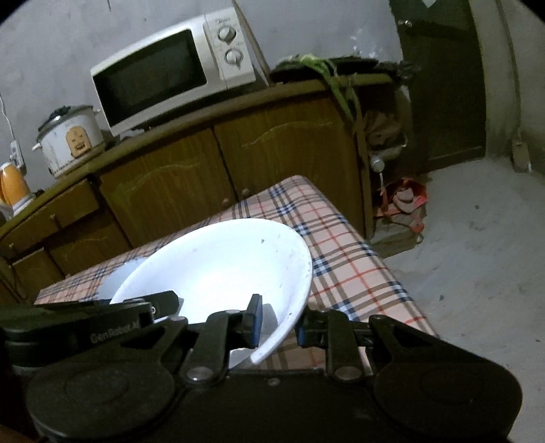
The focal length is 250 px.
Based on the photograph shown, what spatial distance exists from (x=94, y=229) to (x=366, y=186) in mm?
917

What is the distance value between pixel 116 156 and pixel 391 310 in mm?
730

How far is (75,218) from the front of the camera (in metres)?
0.631

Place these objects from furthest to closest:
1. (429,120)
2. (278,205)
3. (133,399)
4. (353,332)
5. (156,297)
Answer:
(429,120) > (278,205) > (156,297) > (353,332) > (133,399)

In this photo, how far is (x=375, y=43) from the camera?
0.732 m

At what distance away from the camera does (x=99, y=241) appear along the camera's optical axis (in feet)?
2.355

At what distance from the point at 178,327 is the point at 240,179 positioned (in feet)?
2.110

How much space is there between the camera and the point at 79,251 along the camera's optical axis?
0.719 meters

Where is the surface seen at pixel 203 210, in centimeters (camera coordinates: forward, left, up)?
(72.0, 20.4, 8.5)

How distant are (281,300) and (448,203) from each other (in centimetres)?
136.6

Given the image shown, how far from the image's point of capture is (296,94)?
1.893 ft

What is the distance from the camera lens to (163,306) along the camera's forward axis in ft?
0.564

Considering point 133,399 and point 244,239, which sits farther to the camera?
point 244,239

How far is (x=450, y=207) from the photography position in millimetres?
1093

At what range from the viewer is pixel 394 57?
919mm

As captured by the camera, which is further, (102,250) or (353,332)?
(102,250)

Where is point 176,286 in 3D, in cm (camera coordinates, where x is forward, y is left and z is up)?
(19.1, 7.8, -3.8)

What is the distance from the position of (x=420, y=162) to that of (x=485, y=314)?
1.066 m

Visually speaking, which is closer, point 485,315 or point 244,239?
point 244,239

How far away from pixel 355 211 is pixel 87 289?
2.725 feet

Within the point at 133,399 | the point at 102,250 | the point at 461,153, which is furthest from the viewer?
the point at 461,153

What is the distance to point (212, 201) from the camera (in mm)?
711

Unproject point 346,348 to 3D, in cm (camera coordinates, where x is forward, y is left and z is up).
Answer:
(6.8, -2.2, -3.2)
